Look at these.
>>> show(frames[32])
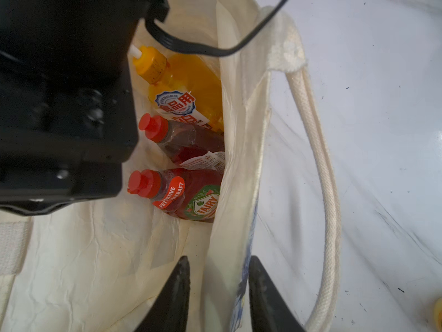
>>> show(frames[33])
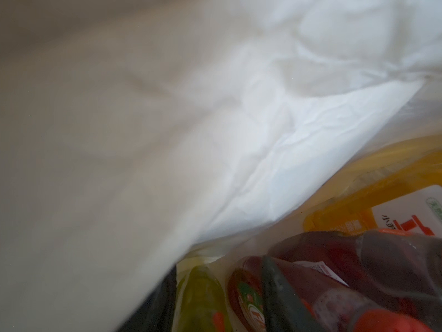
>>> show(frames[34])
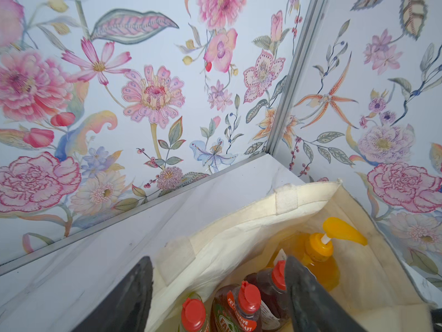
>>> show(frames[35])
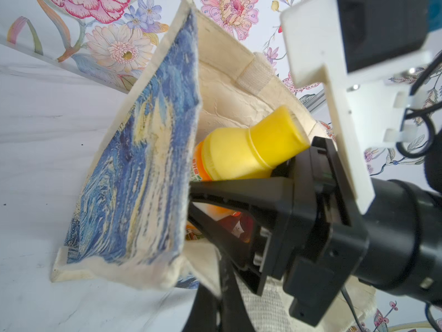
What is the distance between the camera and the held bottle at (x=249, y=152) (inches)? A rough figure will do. Roughly 4 in
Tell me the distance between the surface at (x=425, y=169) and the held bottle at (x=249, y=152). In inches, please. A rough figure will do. Roughly 4 in
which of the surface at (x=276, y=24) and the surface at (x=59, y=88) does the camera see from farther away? The surface at (x=276, y=24)
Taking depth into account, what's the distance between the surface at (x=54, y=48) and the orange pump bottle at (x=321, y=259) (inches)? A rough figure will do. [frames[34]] Roughly 20 in
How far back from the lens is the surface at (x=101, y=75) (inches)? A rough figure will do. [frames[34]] Roughly 14 in
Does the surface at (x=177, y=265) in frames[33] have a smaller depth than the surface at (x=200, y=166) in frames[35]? No
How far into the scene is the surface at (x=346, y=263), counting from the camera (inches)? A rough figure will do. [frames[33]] Roughly 5 in
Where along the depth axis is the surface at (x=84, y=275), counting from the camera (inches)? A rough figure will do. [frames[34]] Roughly 16 in
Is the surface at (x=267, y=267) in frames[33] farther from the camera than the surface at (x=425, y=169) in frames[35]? No
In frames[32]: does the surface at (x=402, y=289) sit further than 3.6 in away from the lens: Yes
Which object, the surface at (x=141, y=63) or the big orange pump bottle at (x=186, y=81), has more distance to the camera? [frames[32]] The big orange pump bottle at (x=186, y=81)
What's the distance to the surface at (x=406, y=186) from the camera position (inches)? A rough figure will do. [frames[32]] Roughly 9 in
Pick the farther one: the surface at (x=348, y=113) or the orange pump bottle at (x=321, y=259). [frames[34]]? The surface at (x=348, y=113)
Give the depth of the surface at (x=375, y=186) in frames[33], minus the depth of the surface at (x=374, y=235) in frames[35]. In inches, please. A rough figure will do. 3 in
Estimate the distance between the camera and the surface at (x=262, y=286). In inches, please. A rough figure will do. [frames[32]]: Roughly 3 in
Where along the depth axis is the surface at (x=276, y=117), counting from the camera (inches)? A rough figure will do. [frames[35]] Roughly 4 in
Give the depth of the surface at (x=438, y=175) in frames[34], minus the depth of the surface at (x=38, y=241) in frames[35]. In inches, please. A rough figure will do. 9 in
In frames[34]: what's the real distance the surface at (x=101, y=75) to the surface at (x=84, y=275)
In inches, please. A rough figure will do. Roughly 16 in
